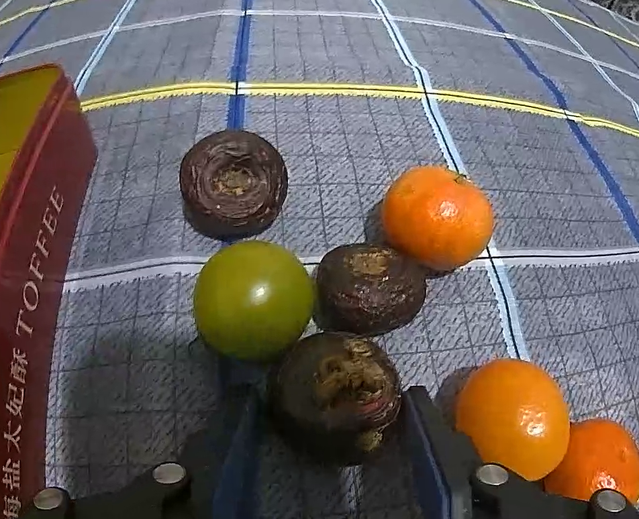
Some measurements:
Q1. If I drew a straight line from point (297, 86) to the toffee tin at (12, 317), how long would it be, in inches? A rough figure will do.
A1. approx. 7 inches

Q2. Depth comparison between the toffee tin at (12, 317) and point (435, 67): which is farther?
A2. point (435, 67)

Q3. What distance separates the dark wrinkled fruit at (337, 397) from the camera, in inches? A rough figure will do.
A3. approx. 4 inches

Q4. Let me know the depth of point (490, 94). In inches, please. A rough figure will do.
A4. approx. 9 inches

